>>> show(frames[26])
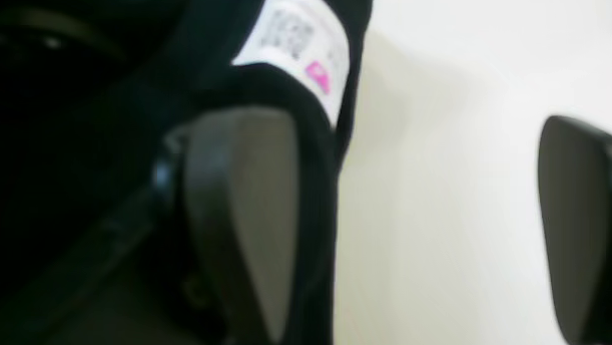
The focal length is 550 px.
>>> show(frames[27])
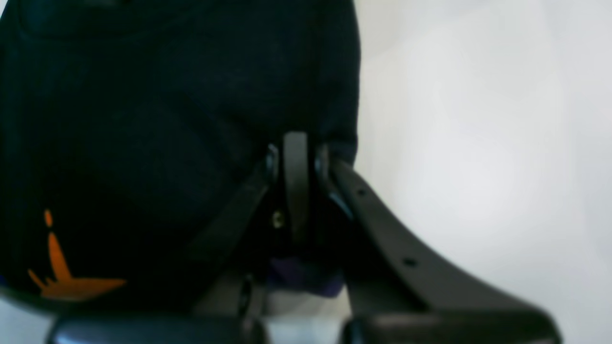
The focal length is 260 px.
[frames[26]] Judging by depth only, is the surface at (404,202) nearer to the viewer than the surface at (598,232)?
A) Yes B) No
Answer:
B
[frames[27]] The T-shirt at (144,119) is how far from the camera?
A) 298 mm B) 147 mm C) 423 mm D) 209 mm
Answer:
B
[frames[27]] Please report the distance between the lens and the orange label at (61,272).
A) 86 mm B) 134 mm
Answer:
B
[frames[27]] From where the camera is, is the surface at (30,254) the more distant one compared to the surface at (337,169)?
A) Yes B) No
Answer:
A
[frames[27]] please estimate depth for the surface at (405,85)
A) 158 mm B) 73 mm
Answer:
A
